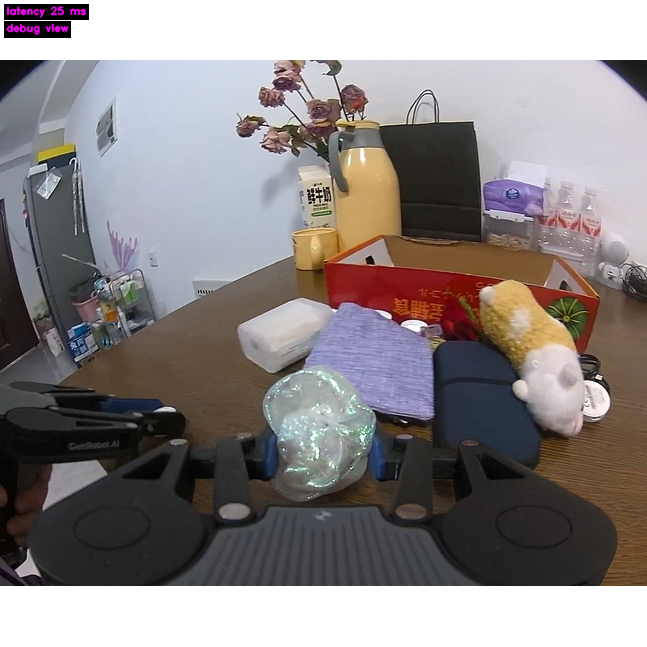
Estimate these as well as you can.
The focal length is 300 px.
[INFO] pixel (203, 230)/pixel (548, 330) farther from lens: Pixel (203, 230)
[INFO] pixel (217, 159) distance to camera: 0.95 metres
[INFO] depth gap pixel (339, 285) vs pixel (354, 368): 0.14 metres
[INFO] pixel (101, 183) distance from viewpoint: 1.45 metres
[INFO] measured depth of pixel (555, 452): 0.16 metres
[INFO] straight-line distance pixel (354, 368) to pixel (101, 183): 2.38 metres
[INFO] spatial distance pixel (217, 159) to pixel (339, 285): 0.99 metres
